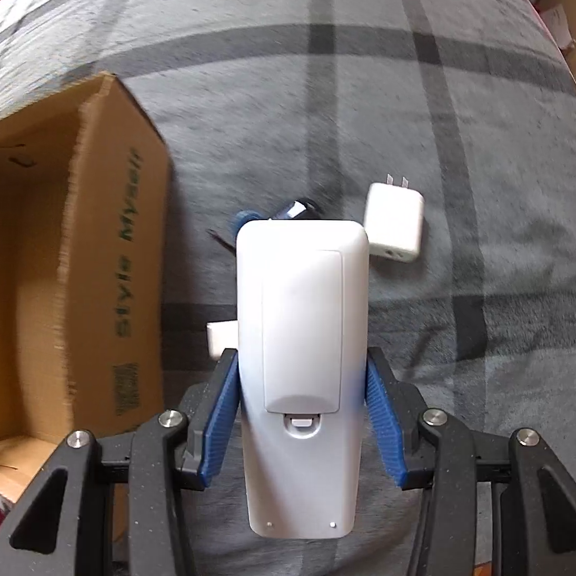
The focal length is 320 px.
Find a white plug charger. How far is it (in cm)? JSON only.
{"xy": [395, 222], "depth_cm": 22.8}
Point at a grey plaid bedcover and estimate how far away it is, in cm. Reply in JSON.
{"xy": [415, 118], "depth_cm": 25.9}
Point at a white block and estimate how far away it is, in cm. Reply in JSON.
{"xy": [221, 337], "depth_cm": 21.9}
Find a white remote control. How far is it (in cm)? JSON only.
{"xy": [303, 360], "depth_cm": 9.9}
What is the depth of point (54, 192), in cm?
25.5
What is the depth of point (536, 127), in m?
0.253
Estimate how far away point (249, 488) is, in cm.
10.4
